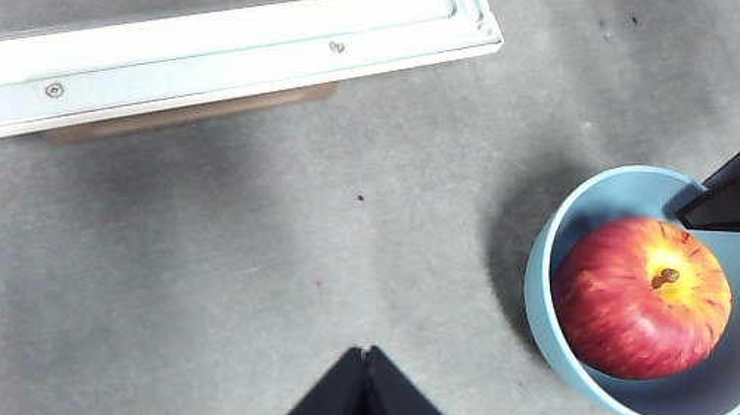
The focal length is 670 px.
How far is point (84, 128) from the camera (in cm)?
31.3
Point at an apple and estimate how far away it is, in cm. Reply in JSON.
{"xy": [641, 295], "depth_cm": 29.4}
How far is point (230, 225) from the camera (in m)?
0.32
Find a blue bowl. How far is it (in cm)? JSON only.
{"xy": [695, 401], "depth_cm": 30.9}
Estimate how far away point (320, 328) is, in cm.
31.6
